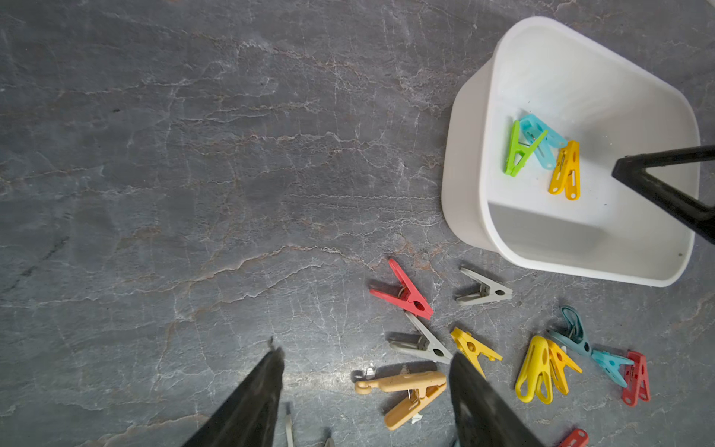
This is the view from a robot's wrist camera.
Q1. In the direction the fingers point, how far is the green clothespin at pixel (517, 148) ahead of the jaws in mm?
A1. Roughly 171 mm.

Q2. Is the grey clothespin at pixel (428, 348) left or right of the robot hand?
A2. Right.

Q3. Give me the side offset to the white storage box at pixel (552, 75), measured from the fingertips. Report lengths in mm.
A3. Right 172 mm.

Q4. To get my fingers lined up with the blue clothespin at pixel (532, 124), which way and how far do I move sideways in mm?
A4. Right 159 mm.

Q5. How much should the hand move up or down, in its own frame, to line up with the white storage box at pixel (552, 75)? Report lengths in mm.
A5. Up 96 mm.

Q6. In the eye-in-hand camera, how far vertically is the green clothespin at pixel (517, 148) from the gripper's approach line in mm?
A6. Up 40 mm.

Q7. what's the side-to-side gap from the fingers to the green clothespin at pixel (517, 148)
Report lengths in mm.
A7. Right 143 mm.

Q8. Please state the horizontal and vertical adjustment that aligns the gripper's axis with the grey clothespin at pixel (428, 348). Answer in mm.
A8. Right 53 mm; down 91 mm.

